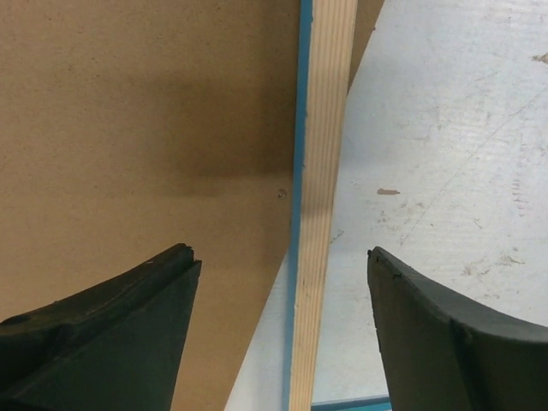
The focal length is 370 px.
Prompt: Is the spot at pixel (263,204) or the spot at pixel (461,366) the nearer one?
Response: The spot at pixel (461,366)

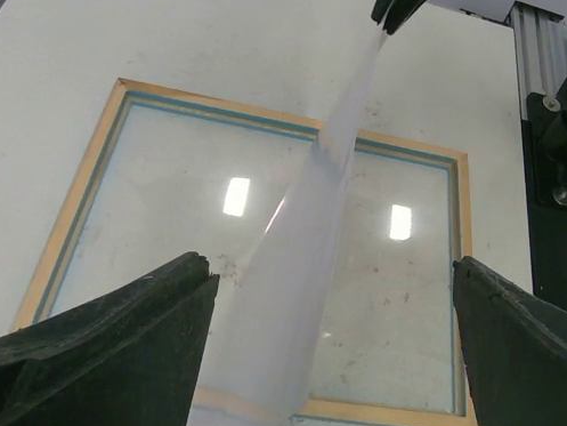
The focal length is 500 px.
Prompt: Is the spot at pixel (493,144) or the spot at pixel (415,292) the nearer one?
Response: The spot at pixel (415,292)

